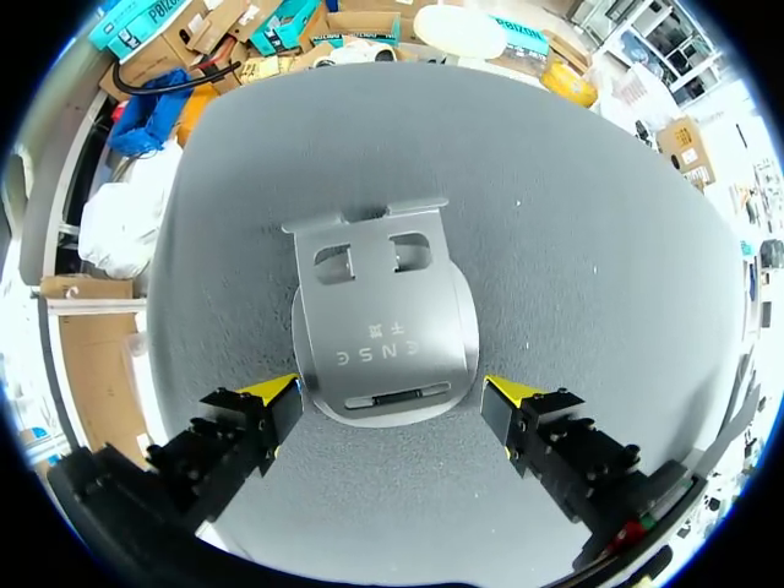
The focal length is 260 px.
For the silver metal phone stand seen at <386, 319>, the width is 83 mm.
